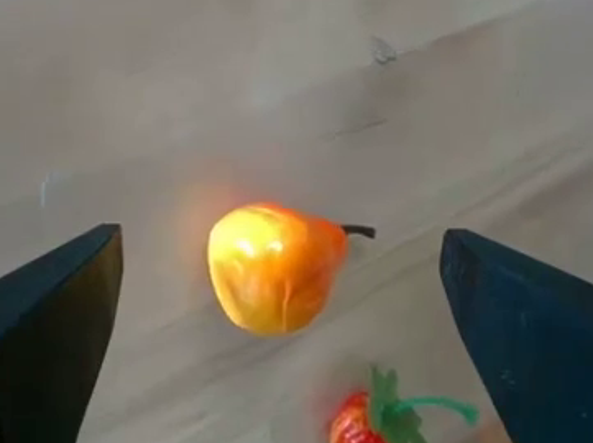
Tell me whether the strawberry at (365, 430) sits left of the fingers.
No.
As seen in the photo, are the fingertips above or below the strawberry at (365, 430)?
Above.
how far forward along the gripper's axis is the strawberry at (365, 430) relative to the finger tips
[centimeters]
Approx. 2.3 cm.
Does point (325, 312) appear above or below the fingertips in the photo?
Below.
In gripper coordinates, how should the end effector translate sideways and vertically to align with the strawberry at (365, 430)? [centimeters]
Right 2.8 cm, down 7.0 cm.
